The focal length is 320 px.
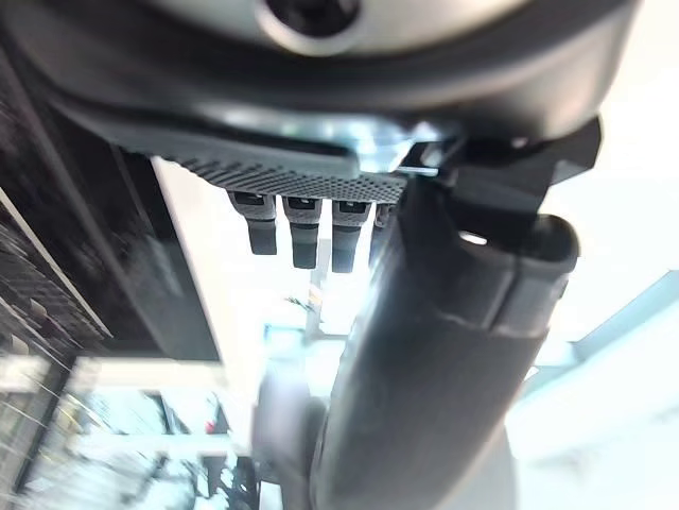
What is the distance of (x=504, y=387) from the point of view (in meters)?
0.065

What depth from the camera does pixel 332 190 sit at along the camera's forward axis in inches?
3.86

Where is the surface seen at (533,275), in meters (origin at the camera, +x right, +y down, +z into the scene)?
(0.028, 0.001, 0.051)

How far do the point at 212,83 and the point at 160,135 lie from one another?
1.6 cm

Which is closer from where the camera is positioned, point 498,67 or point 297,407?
point 498,67

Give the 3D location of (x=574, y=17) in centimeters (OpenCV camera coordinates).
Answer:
(2.5, -2.9, 3.6)

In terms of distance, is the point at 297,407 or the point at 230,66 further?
the point at 297,407

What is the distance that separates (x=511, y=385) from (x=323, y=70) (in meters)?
0.066

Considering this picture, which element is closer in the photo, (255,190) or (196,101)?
(196,101)

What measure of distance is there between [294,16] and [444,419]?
7.2 cm

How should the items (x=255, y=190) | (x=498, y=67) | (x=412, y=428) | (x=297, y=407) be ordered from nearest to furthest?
(x=498, y=67), (x=412, y=428), (x=255, y=190), (x=297, y=407)

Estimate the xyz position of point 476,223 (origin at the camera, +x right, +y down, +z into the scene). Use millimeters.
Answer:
(22, -8, 57)

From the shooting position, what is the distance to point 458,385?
62 mm

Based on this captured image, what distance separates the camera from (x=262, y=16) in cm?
3.9

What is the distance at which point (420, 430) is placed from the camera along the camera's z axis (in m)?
0.069

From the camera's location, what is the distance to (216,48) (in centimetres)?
4.3

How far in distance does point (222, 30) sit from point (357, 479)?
9.5 cm

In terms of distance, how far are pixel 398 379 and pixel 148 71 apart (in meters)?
0.065

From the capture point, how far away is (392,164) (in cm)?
7.1

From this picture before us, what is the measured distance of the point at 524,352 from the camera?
2.38 inches

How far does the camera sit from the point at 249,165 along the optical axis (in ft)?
0.211

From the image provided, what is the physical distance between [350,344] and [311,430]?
73 millimetres

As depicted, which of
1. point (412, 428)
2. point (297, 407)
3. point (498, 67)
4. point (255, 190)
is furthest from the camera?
point (297, 407)
